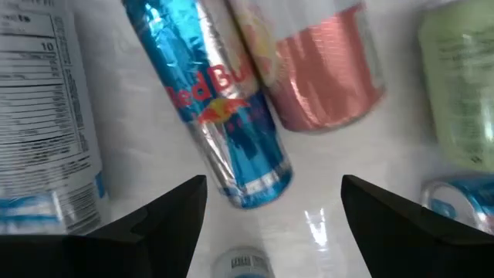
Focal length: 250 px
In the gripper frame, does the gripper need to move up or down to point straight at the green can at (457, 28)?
up
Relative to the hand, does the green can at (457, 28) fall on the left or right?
right
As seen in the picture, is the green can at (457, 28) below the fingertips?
no
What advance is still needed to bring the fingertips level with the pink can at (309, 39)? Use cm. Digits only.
3.3
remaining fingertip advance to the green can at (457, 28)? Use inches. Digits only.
2.6
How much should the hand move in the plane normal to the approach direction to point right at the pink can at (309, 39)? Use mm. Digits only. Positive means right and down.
(19, -61)
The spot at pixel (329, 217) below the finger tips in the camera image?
yes
